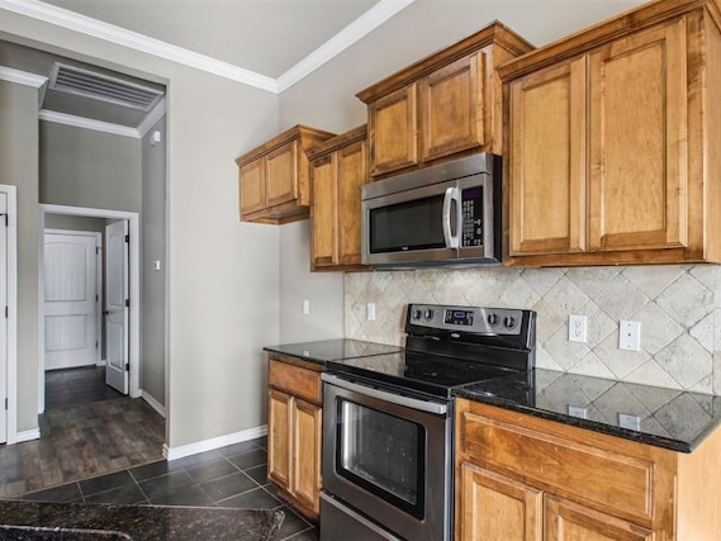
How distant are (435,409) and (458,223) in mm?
773

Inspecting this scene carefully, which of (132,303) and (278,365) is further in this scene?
(132,303)

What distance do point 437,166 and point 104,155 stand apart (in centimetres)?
465

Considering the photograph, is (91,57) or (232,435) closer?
(91,57)

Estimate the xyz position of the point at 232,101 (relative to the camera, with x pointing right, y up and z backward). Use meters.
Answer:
(-1.07, 1.42, -3.86)

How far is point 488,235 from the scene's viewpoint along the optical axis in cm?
187

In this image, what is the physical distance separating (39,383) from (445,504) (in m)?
4.84

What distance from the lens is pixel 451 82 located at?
2.01m

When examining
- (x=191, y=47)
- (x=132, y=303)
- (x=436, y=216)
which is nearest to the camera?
(x=436, y=216)

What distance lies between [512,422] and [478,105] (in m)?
1.26

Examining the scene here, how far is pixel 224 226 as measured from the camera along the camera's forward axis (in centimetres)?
380

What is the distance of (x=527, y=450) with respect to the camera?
1.48m

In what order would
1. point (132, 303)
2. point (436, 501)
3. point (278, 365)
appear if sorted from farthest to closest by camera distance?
point (132, 303) > point (278, 365) > point (436, 501)

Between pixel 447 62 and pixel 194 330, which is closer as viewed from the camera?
pixel 447 62

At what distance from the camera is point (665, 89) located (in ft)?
4.71

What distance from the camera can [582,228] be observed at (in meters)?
1.62

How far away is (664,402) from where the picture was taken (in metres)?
1.52

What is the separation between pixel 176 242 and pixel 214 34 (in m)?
1.54

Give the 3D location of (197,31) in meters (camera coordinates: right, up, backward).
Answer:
(-1.15, 1.69, -3.25)

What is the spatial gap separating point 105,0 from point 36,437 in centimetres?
349

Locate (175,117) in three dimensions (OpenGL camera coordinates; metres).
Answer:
(-1.42, 1.18, -3.54)

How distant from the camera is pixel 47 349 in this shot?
6793mm

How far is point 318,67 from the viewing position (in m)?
3.59
